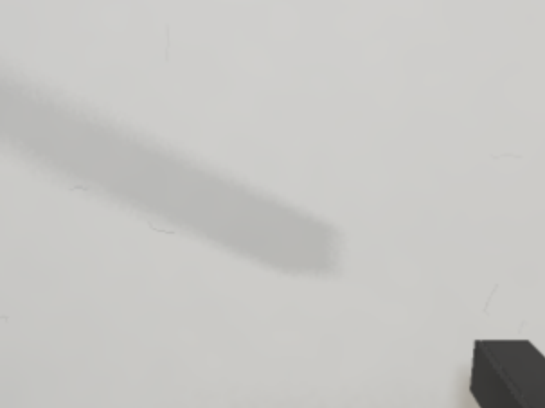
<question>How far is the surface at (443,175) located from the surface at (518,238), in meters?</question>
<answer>0.021 meters.</answer>
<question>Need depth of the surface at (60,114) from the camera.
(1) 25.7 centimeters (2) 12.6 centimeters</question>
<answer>2</answer>
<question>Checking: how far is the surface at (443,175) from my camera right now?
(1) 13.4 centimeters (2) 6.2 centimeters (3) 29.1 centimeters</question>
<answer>1</answer>
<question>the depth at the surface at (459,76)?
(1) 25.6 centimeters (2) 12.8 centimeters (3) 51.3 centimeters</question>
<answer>2</answer>
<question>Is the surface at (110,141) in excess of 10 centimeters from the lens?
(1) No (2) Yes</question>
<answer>2</answer>
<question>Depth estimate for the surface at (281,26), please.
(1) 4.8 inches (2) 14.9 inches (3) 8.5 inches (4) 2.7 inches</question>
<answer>1</answer>
